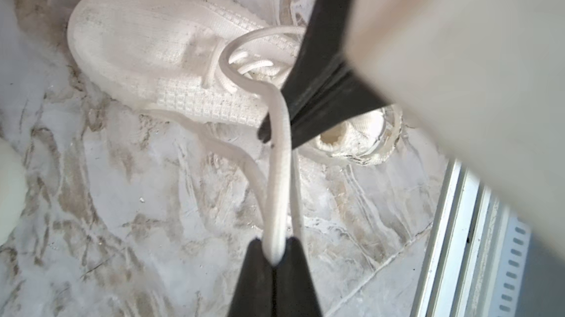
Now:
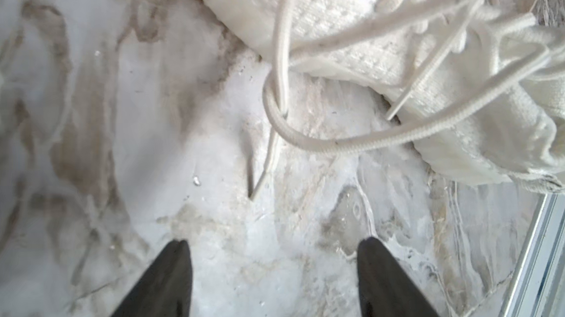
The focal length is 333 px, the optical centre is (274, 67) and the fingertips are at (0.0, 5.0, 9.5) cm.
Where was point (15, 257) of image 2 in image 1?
[51, 254]
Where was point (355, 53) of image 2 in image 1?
[205, 110]
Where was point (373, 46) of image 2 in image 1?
[214, 105]
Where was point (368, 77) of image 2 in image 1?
[222, 120]
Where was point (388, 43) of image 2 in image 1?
[222, 101]
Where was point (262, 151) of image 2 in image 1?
[181, 174]
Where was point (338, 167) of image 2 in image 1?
[240, 174]
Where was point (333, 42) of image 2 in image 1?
[190, 109]
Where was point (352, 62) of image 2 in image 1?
[208, 115]
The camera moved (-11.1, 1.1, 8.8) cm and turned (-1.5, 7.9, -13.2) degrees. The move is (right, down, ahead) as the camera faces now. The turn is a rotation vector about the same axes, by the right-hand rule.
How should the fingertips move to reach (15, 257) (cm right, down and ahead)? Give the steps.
Match in image 1: (51, 254)
Lens distortion: small, but non-square pixels can throw off triangulation
Depth ≈ 10.8 cm
Right of the camera ≈ -8.4 cm
Down from the camera ≈ 5.8 cm
From the fingertips = (right, down, depth) - fingertips = (-8.4, 5.8, 10.8) - (0.0, 5.0, 9.5) = (-8.4, 0.8, 1.3) cm
Is that point where the fingertips would close? no
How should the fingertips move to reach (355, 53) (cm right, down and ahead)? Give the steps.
Match in image 1: (205, 110)
Lens distortion: small
Corrected for the turn = (205, 110) rotated by (1.5, -7.9, 13.2) degrees = (149, 80)
Disparity in x = 149 - 355 = -206 px
Pixels from centre = 149 - 274 = -125 px
Depth = (focal length · move right - pixels from centre · move ahead) / disparity = (333 · (-11.1) - (-125) · 8.8) / (-206) = (-3696.3 - (-1100)) / (-206) = -2596.3 / (-206) = 12.6 cm
Right of the camera = (x - centre x) · depth / focal length = (355 - 274) · 12.6 / 333 = 3.1 cm
Down from the camera = (y - centre y) · depth / focal length = (53 - 67) · 12.6 / 333 = -0.5 cm
From the fingertips = (right, down, depth) - fingertips = (3.1, -0.5, 12.6) - (0.0, 5.0, 9.5) = (3.1, -5.5, 3.1) cm
Is that point where the fingertips would close? no
